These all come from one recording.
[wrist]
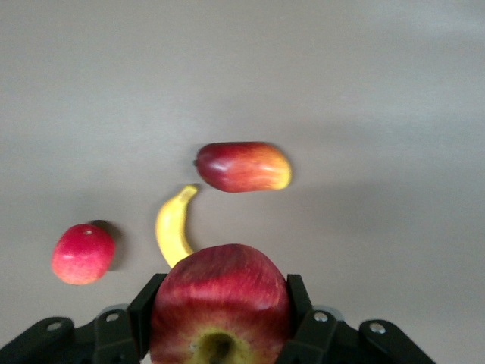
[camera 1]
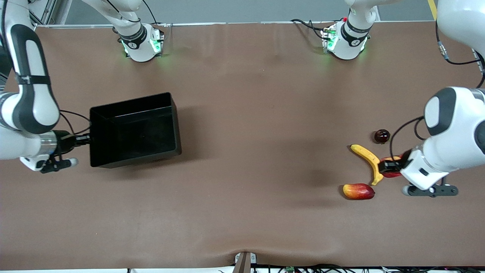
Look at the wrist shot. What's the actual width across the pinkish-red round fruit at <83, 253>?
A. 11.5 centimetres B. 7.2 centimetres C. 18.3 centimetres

B.

